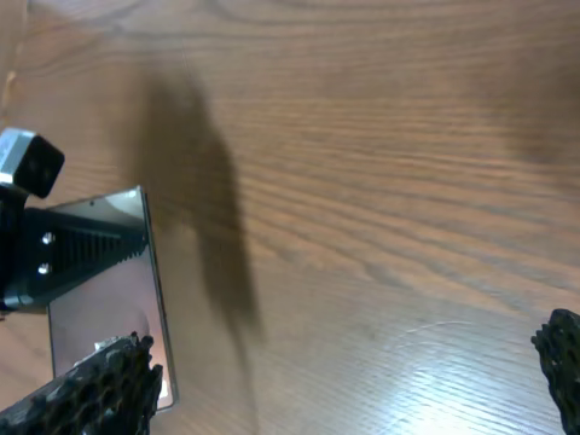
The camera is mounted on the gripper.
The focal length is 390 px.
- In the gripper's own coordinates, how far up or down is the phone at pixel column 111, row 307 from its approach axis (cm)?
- Down by 10.4 cm.
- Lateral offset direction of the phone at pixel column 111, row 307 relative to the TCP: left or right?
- Left.
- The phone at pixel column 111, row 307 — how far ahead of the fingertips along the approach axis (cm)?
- About 15.3 cm.
